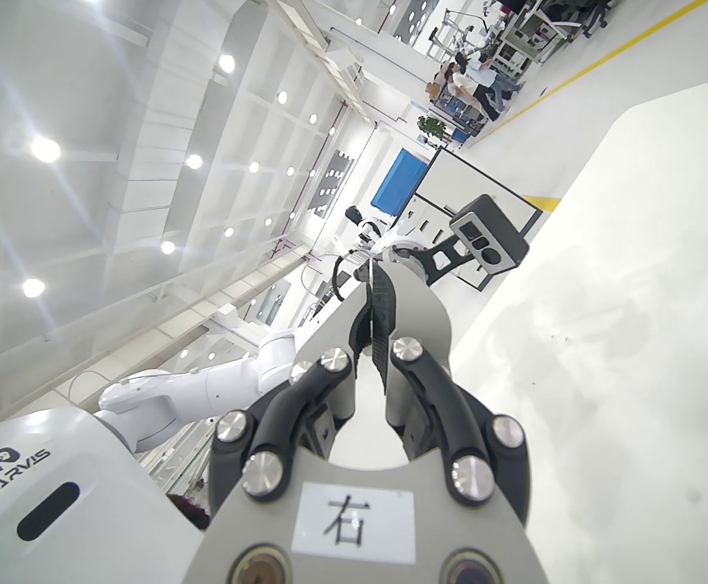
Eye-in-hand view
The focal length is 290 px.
How far is the point at 550,1 from where the picture was taken? Give it in centimeters. -> 273 centimetres
Would the point at 465,573 be farther from the viewpoint than the point at 218,44? Write 1 for yes and 0 for no. -> 0
Is the point at 362,320 nearer than 26 centimetres to the camera or not? Write 1 for yes and 0 for no. -> 1
How far is the point at 143,148 from where the picture was taken? Give it in centimeters. -> 276 centimetres
